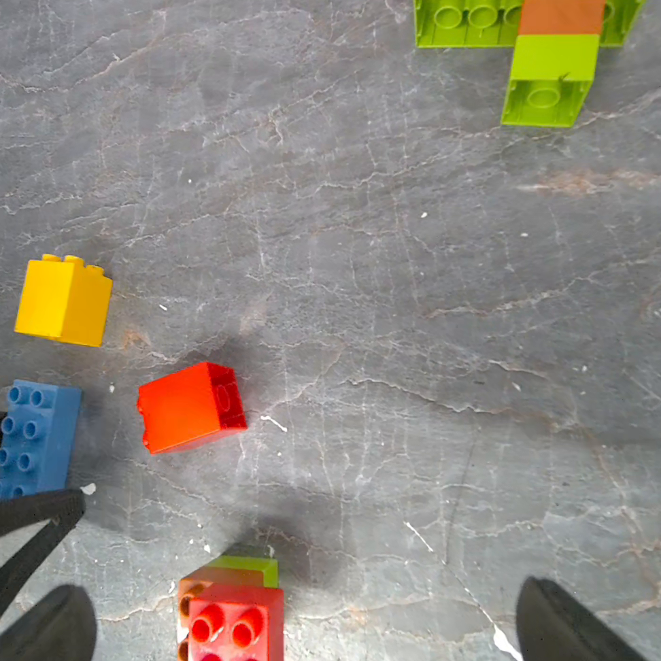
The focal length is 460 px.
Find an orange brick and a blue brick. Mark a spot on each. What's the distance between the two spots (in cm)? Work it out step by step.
Orange brick: pixel (565, 11), depth ≈ 19.1 cm
Blue brick: pixel (39, 421), depth ≈ 25.0 cm
Offset in the image plane ≈ 30.6 cm
Depth offset = 25.0 − 19.1 = 5.9 cm
Distance = √(offset in the image plane² + depth offset²) = √(30.6² + 5.9²) = 31.2 cm
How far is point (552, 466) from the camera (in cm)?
19.6
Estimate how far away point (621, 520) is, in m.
0.186
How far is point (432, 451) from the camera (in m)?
0.210
